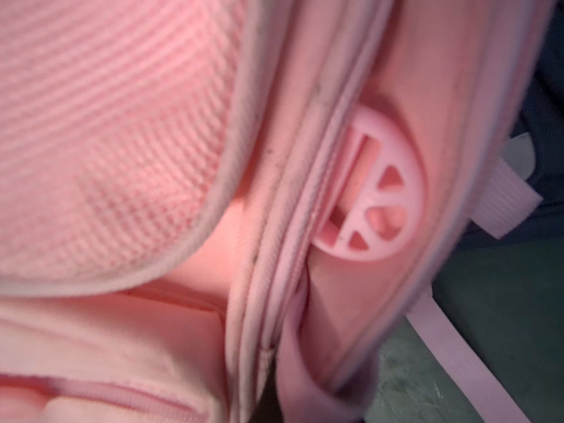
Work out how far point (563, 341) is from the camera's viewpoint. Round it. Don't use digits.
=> Fifteen centimetres.
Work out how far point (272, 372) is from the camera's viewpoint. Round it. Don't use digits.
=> Seven centimetres.
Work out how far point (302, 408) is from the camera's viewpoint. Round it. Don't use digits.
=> Six centimetres.
